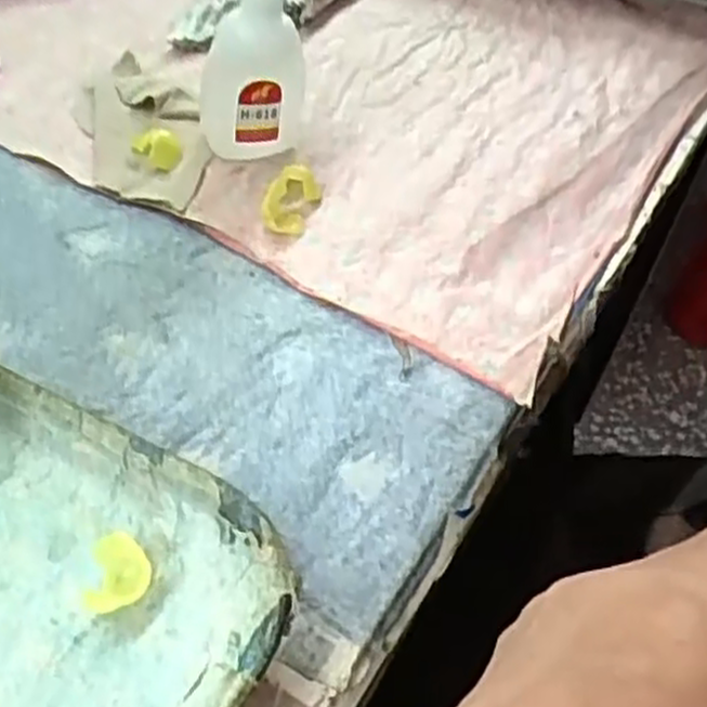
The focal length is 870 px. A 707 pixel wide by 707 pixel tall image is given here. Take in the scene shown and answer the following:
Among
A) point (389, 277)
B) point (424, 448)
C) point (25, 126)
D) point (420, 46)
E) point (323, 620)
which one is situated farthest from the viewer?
point (420, 46)

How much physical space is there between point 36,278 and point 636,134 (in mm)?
280

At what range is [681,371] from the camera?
1.193 meters

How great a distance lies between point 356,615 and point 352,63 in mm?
290

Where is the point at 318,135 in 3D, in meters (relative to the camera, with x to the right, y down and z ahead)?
(-0.016, -0.100, 0.401)

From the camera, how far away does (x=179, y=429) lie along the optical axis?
29.9 centimetres

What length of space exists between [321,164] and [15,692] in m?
0.252

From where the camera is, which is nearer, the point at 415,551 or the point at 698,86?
the point at 415,551

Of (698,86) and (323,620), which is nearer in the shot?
(323,620)

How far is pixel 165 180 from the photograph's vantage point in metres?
0.378

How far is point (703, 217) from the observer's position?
1.065m

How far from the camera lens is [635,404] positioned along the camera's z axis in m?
1.180

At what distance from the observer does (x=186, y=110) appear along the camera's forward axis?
1.300ft

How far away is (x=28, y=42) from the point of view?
1.425 ft

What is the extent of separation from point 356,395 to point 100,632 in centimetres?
11.9

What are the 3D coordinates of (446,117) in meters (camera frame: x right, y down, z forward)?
(0.044, -0.113, 0.419)

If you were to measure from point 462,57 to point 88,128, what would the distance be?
0.614 feet

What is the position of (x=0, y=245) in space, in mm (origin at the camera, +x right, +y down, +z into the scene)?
(-144, -44, 350)

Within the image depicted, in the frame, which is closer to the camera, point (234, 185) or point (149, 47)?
point (234, 185)

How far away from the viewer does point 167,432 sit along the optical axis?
29.8cm

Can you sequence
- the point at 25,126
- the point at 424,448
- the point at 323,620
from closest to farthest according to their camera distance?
the point at 323,620 → the point at 424,448 → the point at 25,126

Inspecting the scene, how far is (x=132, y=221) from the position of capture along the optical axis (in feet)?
1.189

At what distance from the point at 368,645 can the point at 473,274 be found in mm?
162
